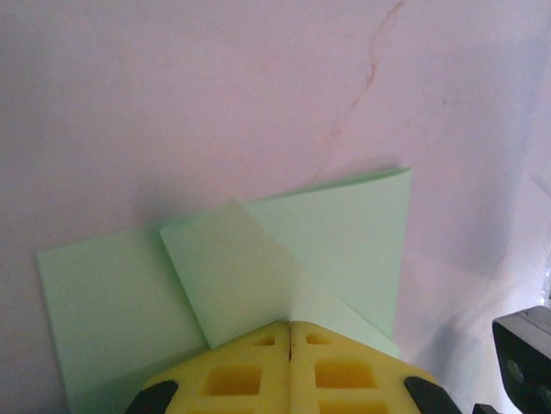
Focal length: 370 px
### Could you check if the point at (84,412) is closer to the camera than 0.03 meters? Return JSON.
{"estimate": false}

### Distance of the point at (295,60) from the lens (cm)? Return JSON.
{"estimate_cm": 7.7}

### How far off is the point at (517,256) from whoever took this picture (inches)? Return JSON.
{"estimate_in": 9.1}

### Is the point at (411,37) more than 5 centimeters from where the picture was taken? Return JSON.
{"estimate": true}

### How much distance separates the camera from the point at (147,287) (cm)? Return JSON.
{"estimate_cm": 6.7}

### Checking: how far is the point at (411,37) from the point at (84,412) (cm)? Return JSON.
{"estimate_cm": 11.7}

